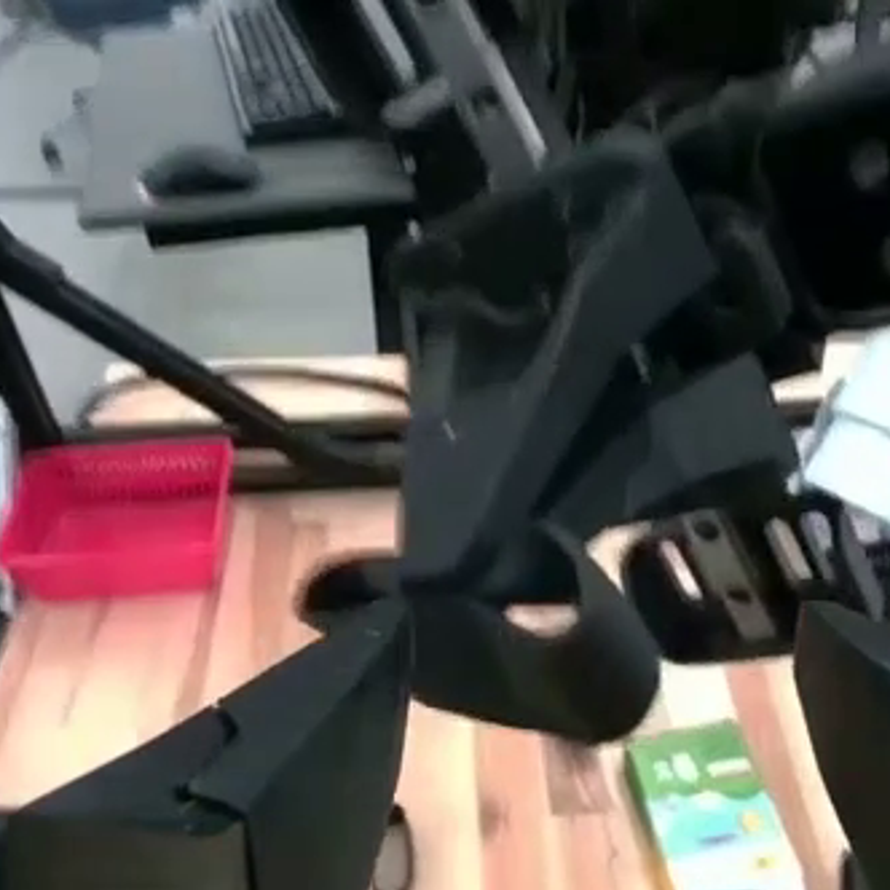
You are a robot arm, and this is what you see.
the black clip at (518, 671) offset from gripper (L/R) (centimeters; use signs: + is left):
1.1
gripper advance to level with the black clip at (518, 671) (centimeters):
0.8
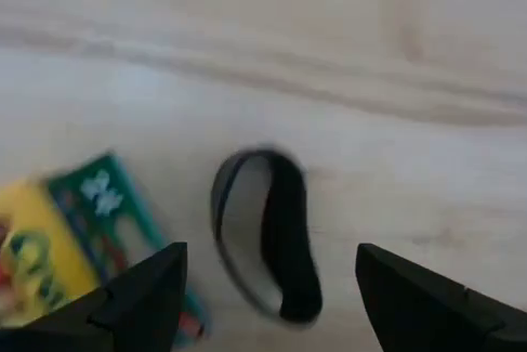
gripper advance to level with the black oval clip (centimeters):
1.6
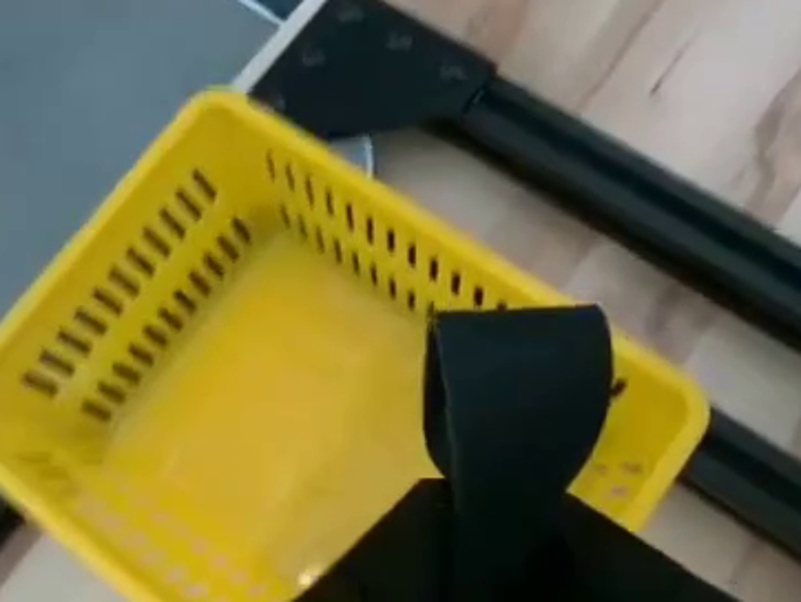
gripper advance to level with the yellow basket at (264, 406) (centimeters):
11.2
